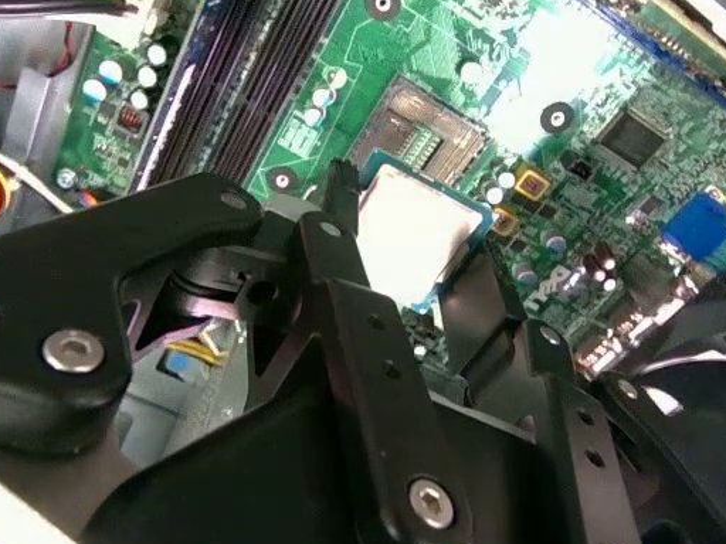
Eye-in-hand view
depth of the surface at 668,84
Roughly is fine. The range from the camera to the surface at 668,84 is 8 inches.
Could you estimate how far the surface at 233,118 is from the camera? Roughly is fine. In this image, the depth of the surface at 233,118 is roughly 8 inches.
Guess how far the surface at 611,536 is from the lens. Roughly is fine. The z-distance from the camera to the surface at 611,536 is 3 inches.
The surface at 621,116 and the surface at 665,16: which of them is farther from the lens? In terms of distance to the camera, between the surface at 621,116 and the surface at 665,16 the larger belongs to the surface at 621,116.
